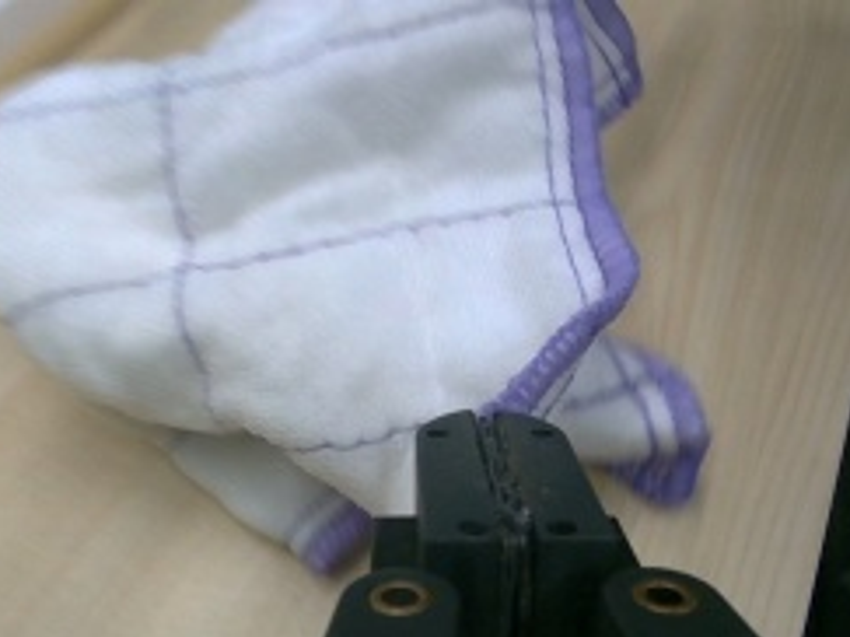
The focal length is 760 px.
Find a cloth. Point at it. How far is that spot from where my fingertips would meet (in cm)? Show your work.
Where the fingertips would meet: at (488, 470), depth: about 11.4 cm
Cloth: at (302, 246), depth: about 15.5 cm
Forward = object depth - fingertip depth = 15.5 - 11.4 = 4.1 cm
Right of the fingertips: about -3.4 cm
Down from the fingertips: about -4.3 cm
Total distance = sqrt(forward^2 + right^2 + down^2) = sqrt(4.1^2 + (-3.4)^2 + (-4.3)^2) = 6.8 cm
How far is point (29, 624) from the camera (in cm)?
15.6
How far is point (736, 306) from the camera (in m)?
0.211
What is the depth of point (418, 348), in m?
0.143
